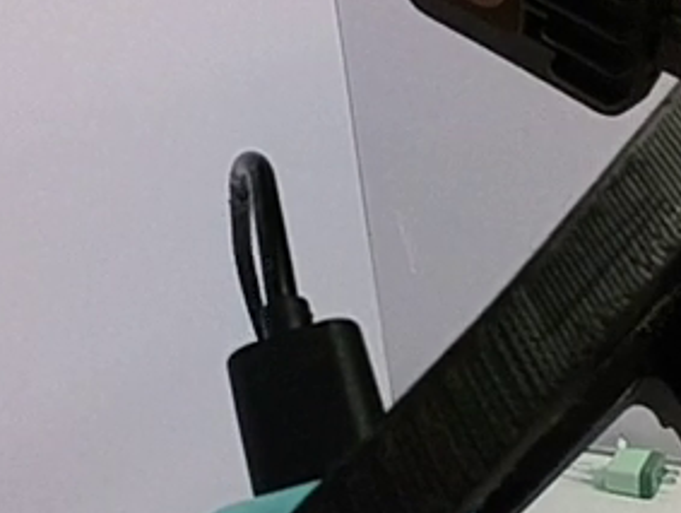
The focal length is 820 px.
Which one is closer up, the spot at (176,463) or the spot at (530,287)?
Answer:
Should be the spot at (530,287).
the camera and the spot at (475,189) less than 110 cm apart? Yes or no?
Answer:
yes
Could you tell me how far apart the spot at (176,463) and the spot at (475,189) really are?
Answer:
Best guess: 37.3 cm.
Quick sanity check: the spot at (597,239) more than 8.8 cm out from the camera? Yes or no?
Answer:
no
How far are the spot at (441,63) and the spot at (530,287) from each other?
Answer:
72.1 cm
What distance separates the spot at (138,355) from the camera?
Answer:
About 61.0 cm.
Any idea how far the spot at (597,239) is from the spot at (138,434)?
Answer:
59.0 cm
